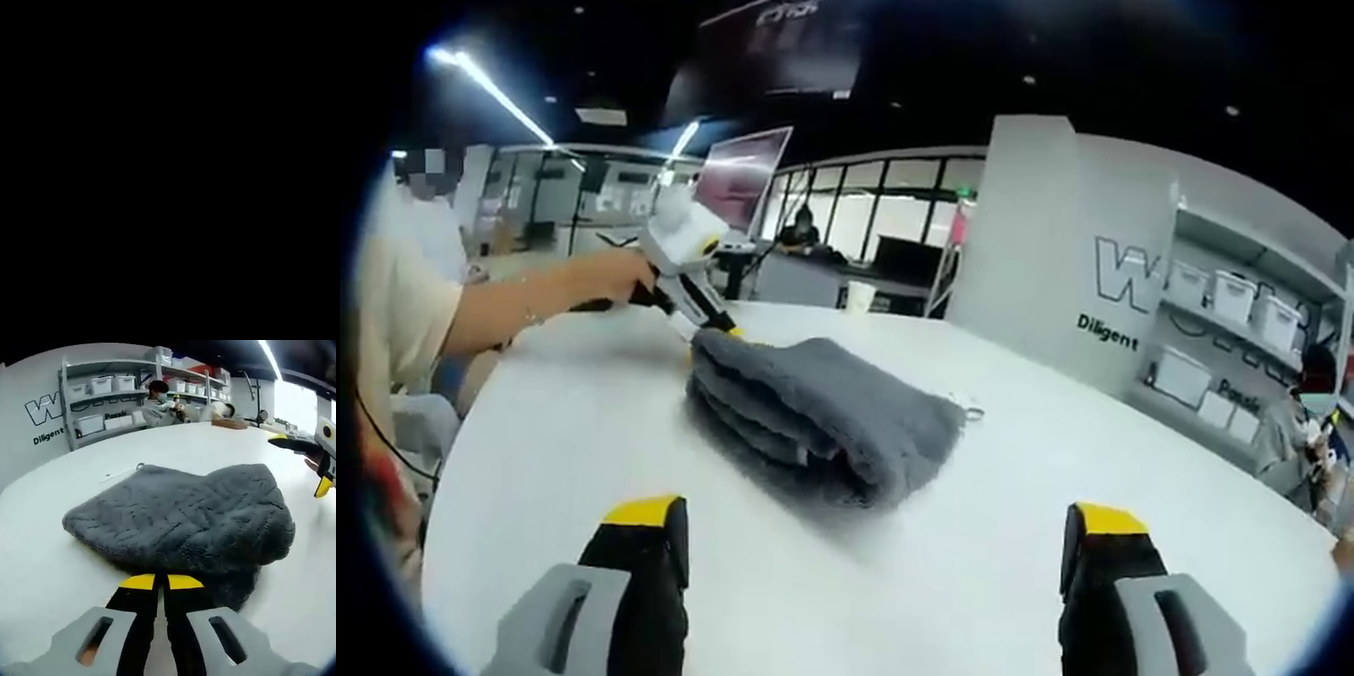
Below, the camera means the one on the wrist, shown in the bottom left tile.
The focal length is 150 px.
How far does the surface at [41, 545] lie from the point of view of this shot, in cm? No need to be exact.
17 centimeters
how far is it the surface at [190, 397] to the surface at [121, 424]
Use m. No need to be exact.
2.11 meters
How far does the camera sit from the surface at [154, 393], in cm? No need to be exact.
126 centimeters
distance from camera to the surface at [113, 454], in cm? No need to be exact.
50 centimeters
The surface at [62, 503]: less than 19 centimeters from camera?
No
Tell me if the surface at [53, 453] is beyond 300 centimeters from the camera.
No
